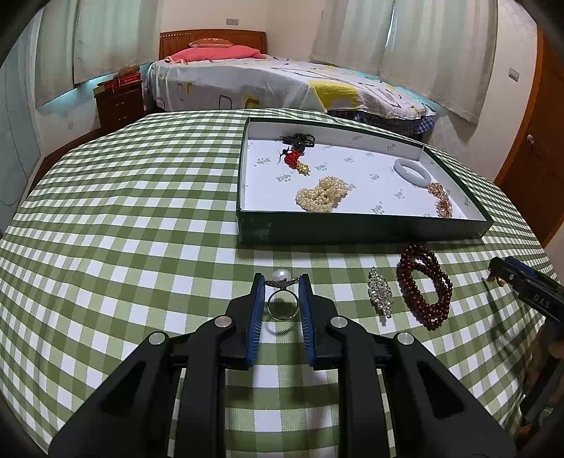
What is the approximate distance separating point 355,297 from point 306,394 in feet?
0.26

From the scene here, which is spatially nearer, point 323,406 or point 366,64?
point 323,406

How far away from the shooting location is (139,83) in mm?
1264

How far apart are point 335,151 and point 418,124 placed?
1.31 meters

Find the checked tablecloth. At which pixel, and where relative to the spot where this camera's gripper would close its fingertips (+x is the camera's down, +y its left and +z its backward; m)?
(123,229), offset (-0.033, 0.146, -0.031)

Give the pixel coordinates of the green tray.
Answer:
(363, 231)

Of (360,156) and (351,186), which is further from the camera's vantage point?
(360,156)

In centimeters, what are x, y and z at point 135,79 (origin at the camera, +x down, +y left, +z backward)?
(-129.3, 129.2, -123.4)

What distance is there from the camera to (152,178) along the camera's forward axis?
21.8 centimetres

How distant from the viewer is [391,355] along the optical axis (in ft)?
0.20

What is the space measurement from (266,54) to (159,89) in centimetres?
163.0

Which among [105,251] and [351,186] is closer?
[105,251]

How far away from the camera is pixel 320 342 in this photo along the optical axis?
0.231ft

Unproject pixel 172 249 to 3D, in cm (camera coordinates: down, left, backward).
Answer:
(1.8, 8.7, -15.6)

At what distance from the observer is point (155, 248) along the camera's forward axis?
0.15m

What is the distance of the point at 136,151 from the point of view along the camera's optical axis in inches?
10.45

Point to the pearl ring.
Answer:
(282,300)

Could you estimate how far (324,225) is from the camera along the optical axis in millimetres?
157

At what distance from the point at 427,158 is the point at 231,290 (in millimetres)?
397

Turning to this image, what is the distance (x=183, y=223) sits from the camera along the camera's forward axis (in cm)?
17.7
